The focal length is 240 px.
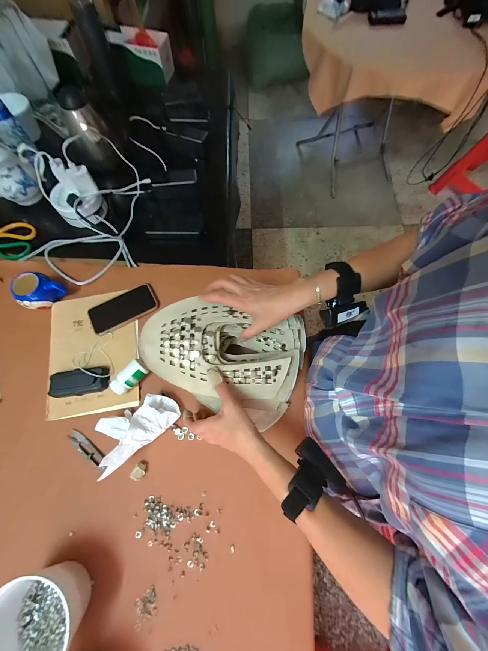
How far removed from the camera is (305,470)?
1.020 ft

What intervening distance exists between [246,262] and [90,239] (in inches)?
42.86

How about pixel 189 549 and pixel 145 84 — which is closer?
pixel 189 549

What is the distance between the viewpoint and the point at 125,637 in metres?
0.36

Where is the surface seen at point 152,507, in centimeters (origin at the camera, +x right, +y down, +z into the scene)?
(-16.0, 31.8, 41.0)

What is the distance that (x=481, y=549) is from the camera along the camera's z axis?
0.13m

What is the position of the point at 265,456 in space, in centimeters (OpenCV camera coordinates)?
(2.9, 17.4, 31.1)

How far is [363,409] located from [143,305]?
1.568 feet

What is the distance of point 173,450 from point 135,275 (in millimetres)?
400

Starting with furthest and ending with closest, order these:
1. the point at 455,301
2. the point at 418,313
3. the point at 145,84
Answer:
the point at 145,84 → the point at 418,313 → the point at 455,301

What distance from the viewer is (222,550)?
1.293 ft

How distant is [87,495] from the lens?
16.45 inches

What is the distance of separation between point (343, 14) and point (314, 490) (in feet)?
6.98

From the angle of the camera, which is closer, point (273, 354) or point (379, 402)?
point (379, 402)

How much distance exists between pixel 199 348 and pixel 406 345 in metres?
0.29

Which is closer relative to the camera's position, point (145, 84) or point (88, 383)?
point (88, 383)

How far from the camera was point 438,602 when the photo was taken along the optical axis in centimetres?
18.7

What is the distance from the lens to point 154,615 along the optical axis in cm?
36.4

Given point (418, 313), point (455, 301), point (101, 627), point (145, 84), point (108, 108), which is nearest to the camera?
point (455, 301)

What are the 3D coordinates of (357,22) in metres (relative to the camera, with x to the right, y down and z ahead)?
(0.609, -1.630, 1.264)

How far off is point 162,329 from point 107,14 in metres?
1.43

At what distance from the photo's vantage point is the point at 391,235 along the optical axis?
1668 mm

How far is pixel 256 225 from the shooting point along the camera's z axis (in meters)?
1.80
